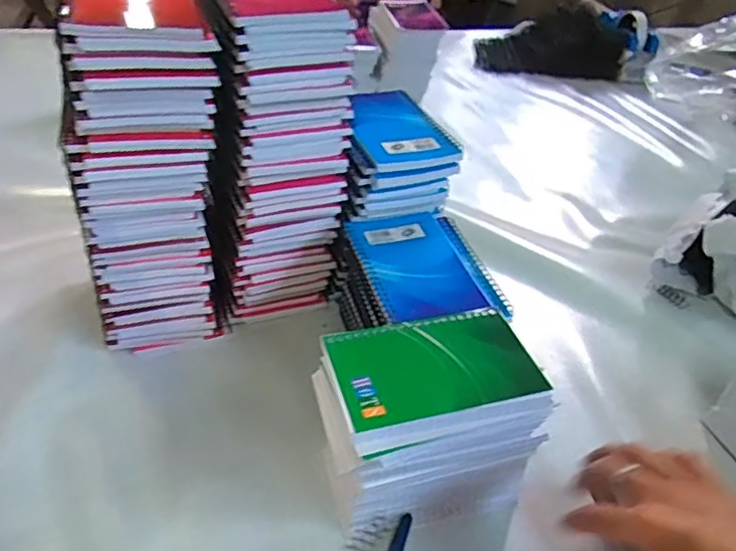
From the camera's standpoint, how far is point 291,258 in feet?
1.781

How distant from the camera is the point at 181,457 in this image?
1.493 ft

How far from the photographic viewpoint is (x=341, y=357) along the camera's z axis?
14.98 inches

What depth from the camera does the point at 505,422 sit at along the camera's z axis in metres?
0.374

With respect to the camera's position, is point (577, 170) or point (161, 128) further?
point (577, 170)

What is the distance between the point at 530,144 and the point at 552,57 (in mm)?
303

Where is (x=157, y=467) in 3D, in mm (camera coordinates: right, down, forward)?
(-157, 143, 447)

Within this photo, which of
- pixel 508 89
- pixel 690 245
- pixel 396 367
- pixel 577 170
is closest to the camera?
pixel 396 367

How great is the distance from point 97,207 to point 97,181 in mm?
29

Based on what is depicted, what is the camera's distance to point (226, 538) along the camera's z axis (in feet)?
1.357

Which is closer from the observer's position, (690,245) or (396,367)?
(396,367)

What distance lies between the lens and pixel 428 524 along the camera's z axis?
425 mm

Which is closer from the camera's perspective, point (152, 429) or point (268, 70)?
point (268, 70)

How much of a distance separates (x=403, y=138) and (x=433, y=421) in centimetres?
26.9

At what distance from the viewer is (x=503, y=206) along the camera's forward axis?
2.614 ft

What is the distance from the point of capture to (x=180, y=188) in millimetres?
456

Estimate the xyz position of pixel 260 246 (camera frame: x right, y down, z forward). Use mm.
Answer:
(-91, -24, 511)

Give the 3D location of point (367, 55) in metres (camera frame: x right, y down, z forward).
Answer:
(-0.001, -0.355, 0.968)

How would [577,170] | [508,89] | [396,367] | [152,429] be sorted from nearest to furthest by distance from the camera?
[396,367] < [152,429] < [577,170] < [508,89]

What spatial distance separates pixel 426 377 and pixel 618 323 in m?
0.323

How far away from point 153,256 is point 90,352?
0.118 meters

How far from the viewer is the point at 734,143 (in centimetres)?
99.5

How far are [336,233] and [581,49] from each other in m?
0.861
